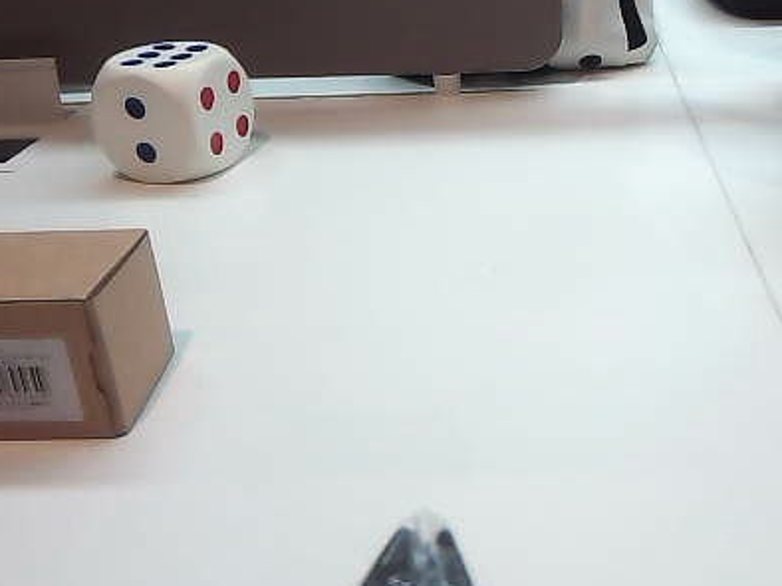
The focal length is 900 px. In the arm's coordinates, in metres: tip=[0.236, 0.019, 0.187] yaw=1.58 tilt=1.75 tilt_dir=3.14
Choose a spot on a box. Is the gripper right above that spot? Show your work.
Box: pixel (16, 336)
Where the gripper would land: below the image
Offset right in the image ≈ -0.196 m
Offset up in the image ≈ 0.236 m
Image right, in the arm's axes = (cos(yaw), sin(yaw)) = (cos(1.58), sin(1.58)) = (-0.009, 1.000)
Image up, in the arm's axes = (-sin(yaw), cos(yaw)) = (-1.000, -0.009)
Move = offset right · image right + offset up · image up = -0.196 · (-0.009, 1.000) + 0.236 · (-1.000, -0.009) = (-0.234, -0.198) m
Goal = tip + move = (0.236, 0.019) + (-0.234, -0.198) = (0.002, -0.179) m
Length of the move = √((-0.234)² + (-0.198)²) = 0.307 m
Lined up (within 0.02 m)? 0.307 ≥ 0.02, so no
